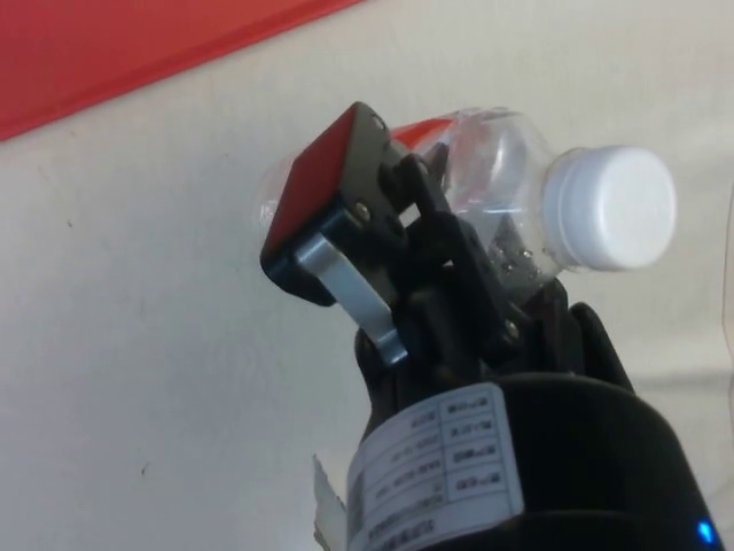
What's the depth to the spot at (587, 76)? Round it. 51 cm
What's the depth to the spot at (284, 441)? Round it. 65 cm
What's the depth to the spot at (703, 448)? Round it. 74 cm
What's the depth to the spot at (163, 447)? Round it. 64 cm
